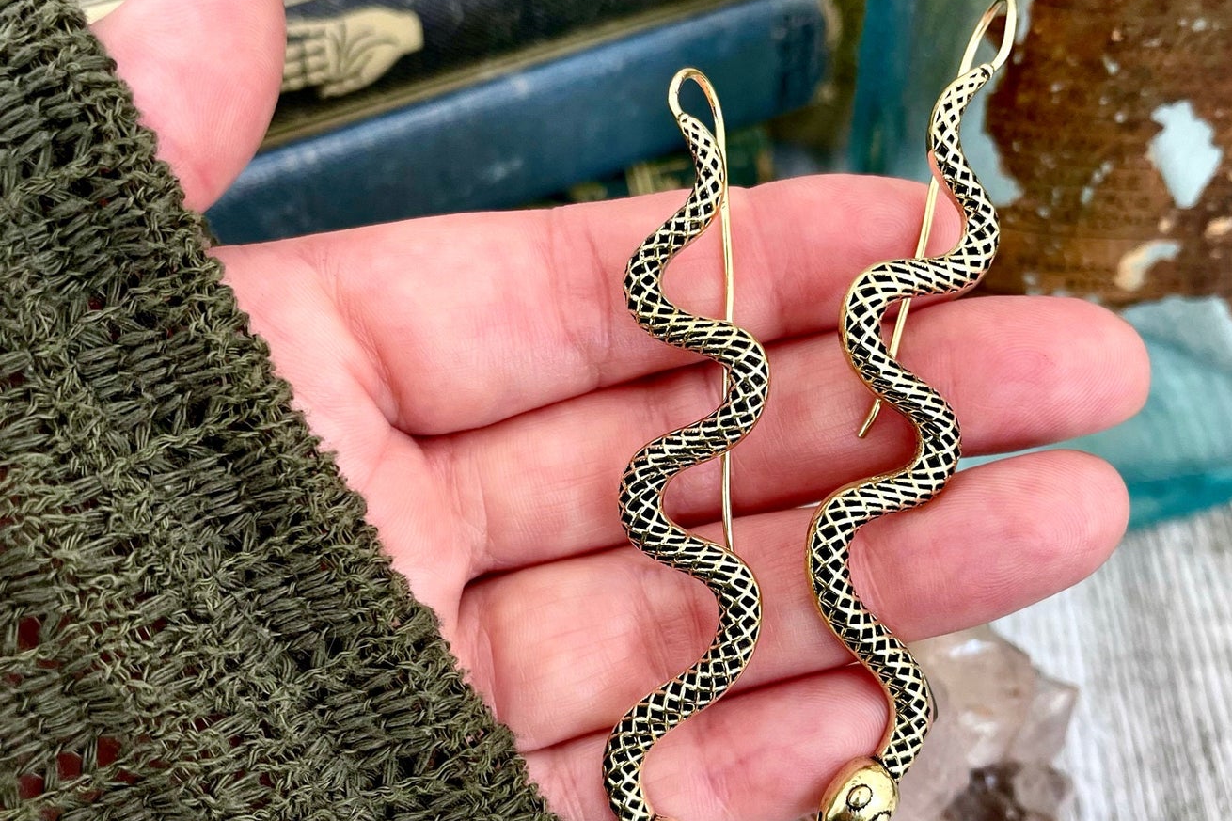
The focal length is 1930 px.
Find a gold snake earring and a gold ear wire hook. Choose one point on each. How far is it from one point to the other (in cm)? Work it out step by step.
Gold snake earring: pixel (930, 463), depth ≈ 20.5 cm
Gold ear wire hook: pixel (724, 235), depth ≈ 21.1 cm
Difference in the image plane ≈ 3.3 cm
Depth difference = 21.1 − 20.5 = 0.6 cm
Total distance = √(difference in the image plane² + depth difference²) = √(3.3² + 0.6²) = 3.4 cm
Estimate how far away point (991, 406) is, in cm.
21.1
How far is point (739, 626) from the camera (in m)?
0.204
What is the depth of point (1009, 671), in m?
0.228
